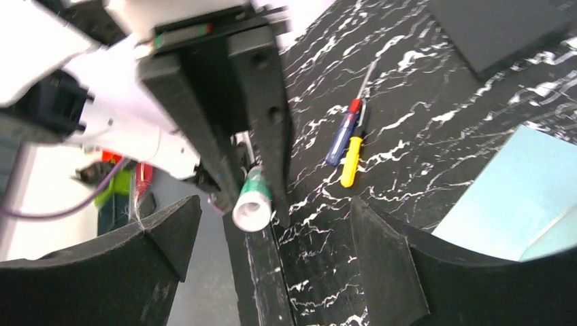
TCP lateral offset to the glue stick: left 1.2 centimeters
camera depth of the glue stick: 16.3 centimeters
